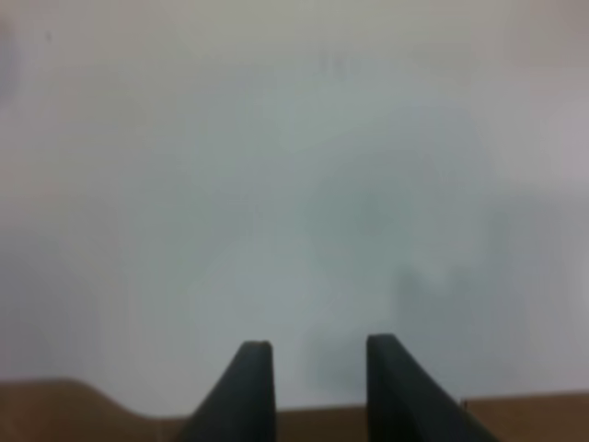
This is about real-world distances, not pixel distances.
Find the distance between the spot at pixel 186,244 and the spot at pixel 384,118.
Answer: Looks like 10.7cm.
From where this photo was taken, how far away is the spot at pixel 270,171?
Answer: Close to 25.2cm.
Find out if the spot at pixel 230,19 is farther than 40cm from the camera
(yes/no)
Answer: No
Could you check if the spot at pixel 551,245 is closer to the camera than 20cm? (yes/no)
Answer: No
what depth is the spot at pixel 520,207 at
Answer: 24.4cm.
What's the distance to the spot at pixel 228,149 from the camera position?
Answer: Roughly 25.6cm.
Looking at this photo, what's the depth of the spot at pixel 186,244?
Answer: Its depth is about 24.1cm.
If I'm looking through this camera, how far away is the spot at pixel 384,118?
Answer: Estimated at 25.9cm.
